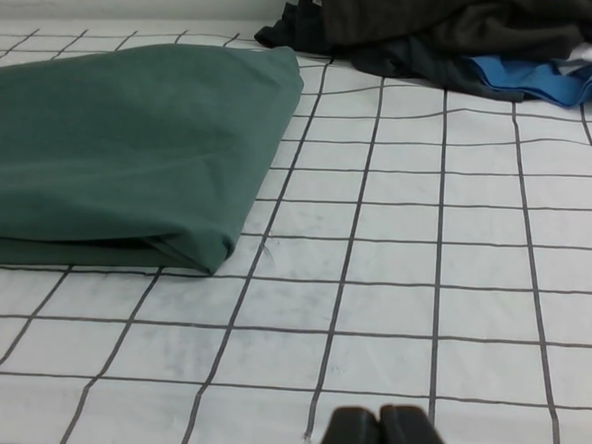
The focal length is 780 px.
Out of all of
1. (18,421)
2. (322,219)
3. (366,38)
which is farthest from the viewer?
(366,38)

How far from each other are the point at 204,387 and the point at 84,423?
0.05 m

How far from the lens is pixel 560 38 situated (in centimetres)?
54.6

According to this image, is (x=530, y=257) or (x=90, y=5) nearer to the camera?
(x=530, y=257)

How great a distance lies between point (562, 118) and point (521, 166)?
3.07 inches

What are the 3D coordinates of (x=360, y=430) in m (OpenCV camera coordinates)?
(0.009, 0.028, 0.103)

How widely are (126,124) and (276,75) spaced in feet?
0.38

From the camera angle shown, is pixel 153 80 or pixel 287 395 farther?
pixel 153 80

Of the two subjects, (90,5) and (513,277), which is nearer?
(513,277)

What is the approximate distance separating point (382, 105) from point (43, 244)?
25.6cm

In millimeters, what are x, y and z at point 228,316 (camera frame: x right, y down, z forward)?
(-32, 44, 370)

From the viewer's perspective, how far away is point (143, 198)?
0.41 m

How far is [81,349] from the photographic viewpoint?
35.6cm

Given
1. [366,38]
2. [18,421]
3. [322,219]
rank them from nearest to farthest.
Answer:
[18,421] → [322,219] → [366,38]

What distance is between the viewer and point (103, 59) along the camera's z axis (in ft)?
1.75

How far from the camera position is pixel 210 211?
15.83 inches

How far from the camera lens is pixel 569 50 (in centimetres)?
55.1

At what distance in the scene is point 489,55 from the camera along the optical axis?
0.57 metres

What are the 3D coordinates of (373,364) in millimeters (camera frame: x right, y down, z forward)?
(33, 61, 333)

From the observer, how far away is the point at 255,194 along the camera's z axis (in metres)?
0.44

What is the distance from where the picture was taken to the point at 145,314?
14.79 inches

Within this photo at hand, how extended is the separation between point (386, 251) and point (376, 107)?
18.3 centimetres

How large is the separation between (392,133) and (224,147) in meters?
0.13
